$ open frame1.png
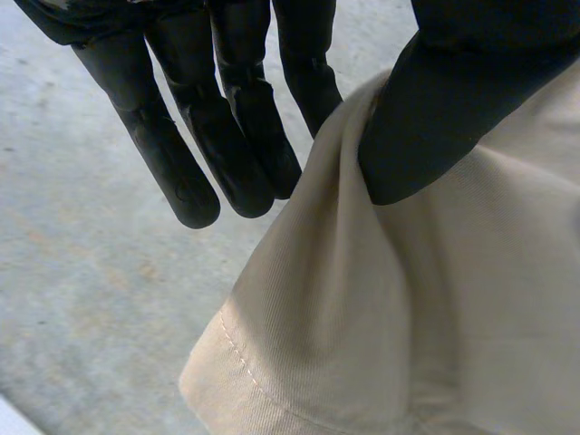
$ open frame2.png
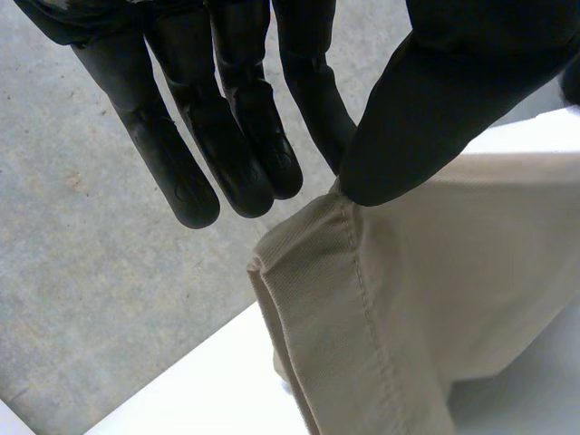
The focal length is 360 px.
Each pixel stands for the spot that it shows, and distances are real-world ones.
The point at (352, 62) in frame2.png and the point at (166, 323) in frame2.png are 72.5cm apart.
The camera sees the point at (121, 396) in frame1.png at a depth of 65.9cm.
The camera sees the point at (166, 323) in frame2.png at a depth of 73.0cm.
